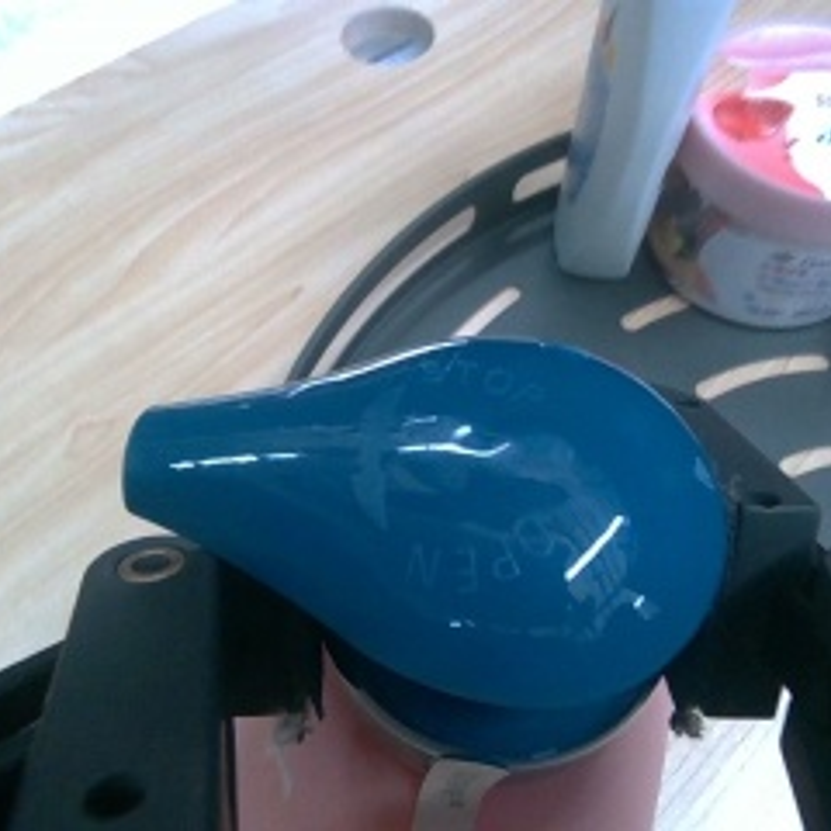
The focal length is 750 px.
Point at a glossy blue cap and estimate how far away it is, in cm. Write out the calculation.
Position in the image: (462, 493)
Opposite edges: (306, 382), (662, 662)
Size in pixels = √((662 - 306)² + (662 - 382)²) = 453 px
True size ≈ 4.4 cm
Depth = focal length × true size / size in pixels = 750 × 4.4 / 453 = 7.3 cm
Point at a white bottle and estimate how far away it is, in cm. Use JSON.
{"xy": [656, 43], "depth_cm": 20.8}
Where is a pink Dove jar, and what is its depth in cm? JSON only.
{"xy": [829, 136], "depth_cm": 25.3}
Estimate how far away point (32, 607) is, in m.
0.251
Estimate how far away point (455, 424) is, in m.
0.073
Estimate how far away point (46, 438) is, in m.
0.282
